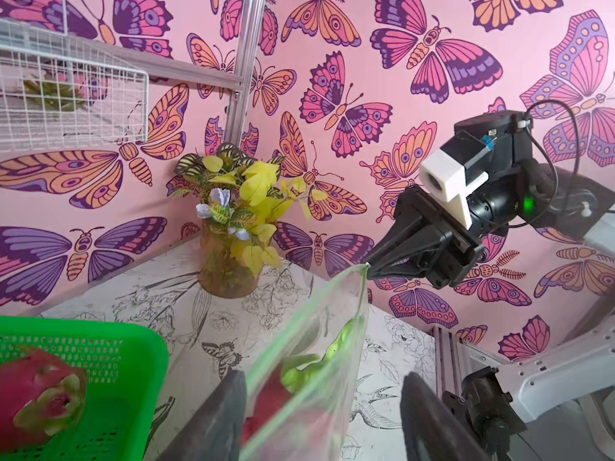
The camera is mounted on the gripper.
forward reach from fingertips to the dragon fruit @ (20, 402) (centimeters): 12.4
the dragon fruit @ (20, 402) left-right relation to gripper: left
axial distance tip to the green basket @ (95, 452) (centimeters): 13.0
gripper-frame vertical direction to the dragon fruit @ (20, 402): down
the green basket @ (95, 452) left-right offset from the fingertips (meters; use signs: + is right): -0.287
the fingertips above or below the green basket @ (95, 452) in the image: above
